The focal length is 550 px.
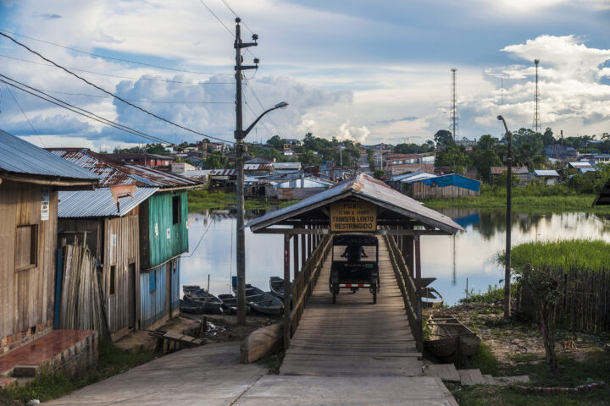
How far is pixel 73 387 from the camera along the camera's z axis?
27.5 feet

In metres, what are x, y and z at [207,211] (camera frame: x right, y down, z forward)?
(-10.32, 0.95, 58.06)

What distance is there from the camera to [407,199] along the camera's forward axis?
49.3 ft

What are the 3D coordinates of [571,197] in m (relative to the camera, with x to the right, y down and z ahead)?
(27.01, -0.56, 55.34)

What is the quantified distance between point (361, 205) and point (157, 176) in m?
8.46

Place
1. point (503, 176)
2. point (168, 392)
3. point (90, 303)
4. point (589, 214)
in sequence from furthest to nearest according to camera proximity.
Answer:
1. point (503, 176)
2. point (589, 214)
3. point (90, 303)
4. point (168, 392)

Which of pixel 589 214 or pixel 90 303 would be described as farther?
pixel 589 214

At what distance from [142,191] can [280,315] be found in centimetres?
748

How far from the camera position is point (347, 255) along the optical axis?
14.4 meters

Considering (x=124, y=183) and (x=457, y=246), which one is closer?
(x=124, y=183)

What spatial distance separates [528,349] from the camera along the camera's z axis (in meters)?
11.9

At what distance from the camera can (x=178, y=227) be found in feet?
58.0

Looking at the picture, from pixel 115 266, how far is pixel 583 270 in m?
11.2

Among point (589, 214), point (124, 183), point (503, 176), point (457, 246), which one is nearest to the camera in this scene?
point (124, 183)

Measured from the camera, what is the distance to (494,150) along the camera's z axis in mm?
78000

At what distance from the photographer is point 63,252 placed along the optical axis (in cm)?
1091

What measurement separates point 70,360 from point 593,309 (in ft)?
37.2

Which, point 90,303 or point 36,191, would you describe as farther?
point 90,303

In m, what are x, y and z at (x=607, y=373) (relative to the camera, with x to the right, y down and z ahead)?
(4.95, 2.80, 8.94)

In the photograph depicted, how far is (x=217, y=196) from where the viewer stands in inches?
2579

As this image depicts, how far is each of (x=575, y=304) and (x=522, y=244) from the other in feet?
53.8

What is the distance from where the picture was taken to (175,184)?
16188 millimetres

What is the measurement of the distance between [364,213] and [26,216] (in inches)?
237
